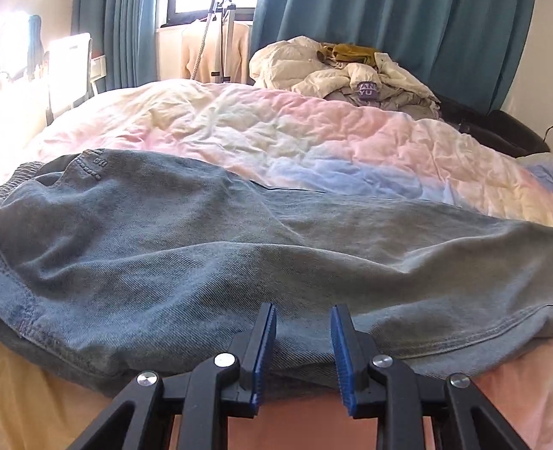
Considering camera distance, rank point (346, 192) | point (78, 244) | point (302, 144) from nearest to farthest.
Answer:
point (78, 244) → point (346, 192) → point (302, 144)

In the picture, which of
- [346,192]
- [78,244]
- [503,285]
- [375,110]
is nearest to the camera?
[78,244]

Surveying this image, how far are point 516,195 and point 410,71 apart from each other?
48.40 inches

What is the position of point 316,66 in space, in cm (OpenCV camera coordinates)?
(16.8, -74.2, 104.4)

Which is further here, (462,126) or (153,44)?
(153,44)

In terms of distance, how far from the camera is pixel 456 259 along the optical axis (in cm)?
21.3

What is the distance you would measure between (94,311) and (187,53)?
1602mm

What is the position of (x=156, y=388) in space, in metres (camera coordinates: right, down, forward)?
(-0.037, 0.047, 0.060)

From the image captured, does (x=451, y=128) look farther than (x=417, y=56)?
No

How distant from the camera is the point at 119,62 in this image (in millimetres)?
1235

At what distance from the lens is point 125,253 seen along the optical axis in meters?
0.177

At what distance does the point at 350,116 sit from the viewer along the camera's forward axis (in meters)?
0.523

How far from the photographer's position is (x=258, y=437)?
123 mm

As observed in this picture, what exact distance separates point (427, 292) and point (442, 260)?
42 mm

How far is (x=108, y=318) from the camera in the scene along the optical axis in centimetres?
12.2

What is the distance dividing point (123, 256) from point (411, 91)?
1206 mm

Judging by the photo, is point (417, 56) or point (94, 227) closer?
point (94, 227)

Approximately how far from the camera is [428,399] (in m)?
0.054

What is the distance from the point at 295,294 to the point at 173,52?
1772mm

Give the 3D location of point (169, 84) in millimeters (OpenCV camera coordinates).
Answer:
(-258, -335, 518)

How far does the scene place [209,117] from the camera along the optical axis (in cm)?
45.3

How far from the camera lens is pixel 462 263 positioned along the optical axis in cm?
21.3

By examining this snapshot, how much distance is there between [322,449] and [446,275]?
0.597ft
